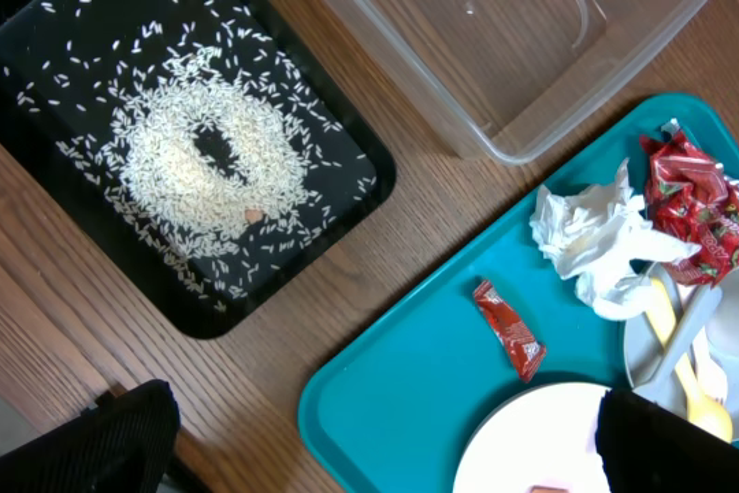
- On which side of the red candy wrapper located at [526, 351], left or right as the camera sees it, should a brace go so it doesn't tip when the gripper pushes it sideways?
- right
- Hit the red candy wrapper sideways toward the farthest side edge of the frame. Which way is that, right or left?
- left
